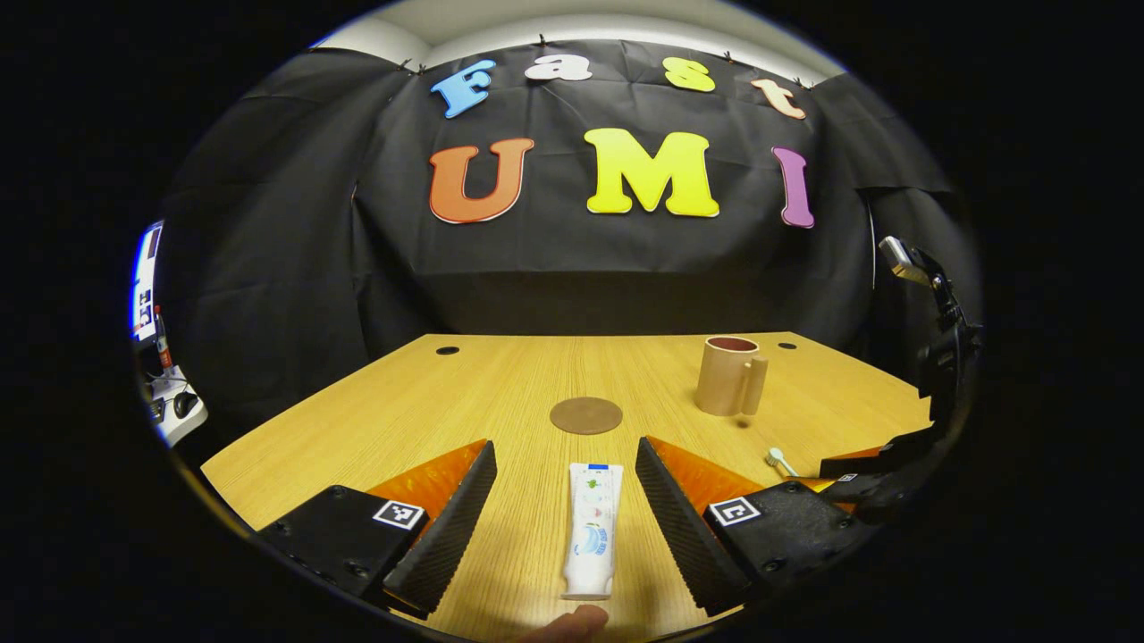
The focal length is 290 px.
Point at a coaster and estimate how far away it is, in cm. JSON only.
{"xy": [586, 415], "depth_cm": 32.6}
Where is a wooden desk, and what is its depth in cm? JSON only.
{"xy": [428, 401], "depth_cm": 34.7}
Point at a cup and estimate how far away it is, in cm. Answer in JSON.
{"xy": [729, 387], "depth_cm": 29.4}
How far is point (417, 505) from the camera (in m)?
0.076
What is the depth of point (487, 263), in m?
0.636
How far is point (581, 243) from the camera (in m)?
0.632
